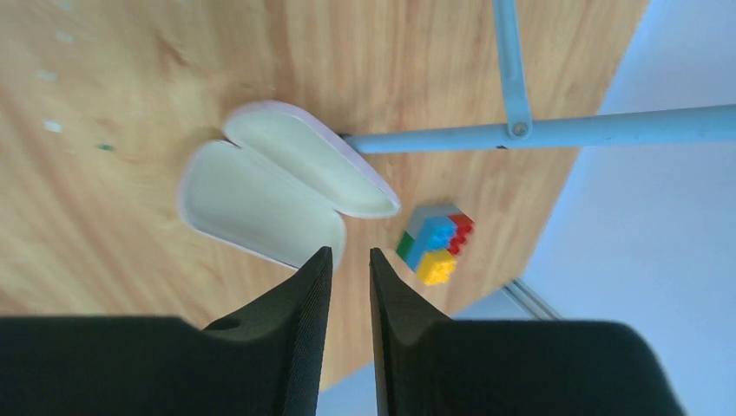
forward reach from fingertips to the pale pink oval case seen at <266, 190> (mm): 112
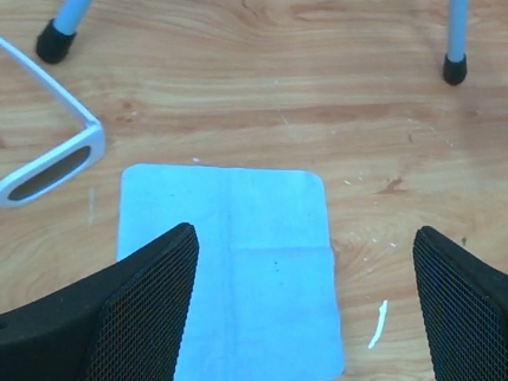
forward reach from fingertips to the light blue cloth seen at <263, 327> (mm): 45
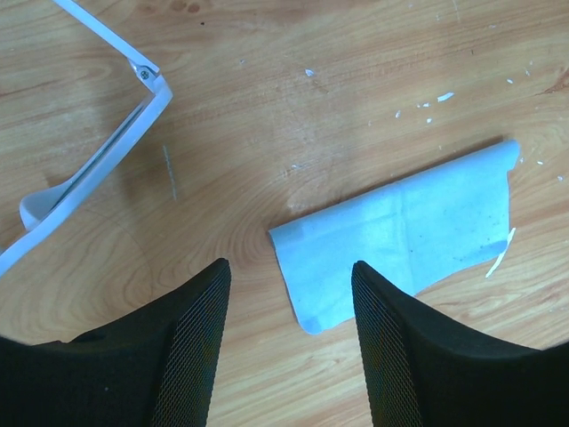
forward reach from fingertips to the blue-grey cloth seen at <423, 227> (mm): 47
